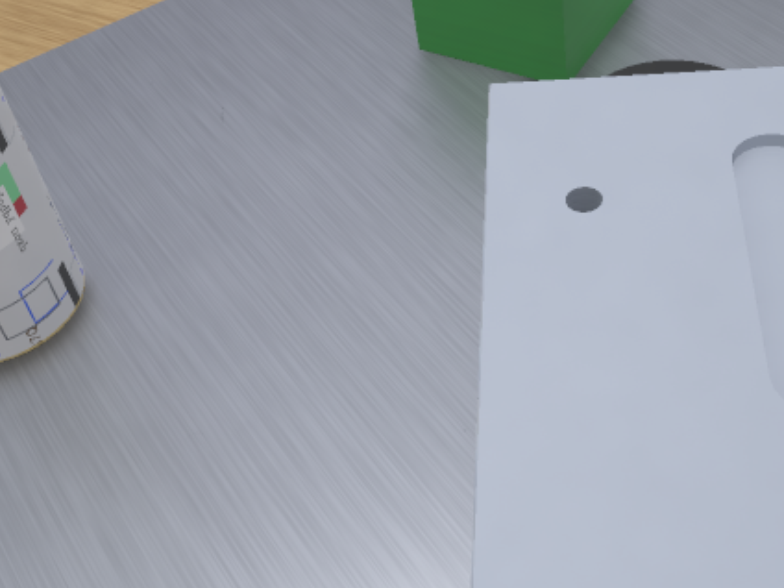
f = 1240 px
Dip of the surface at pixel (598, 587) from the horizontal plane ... 0 deg
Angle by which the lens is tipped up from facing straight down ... 44 deg
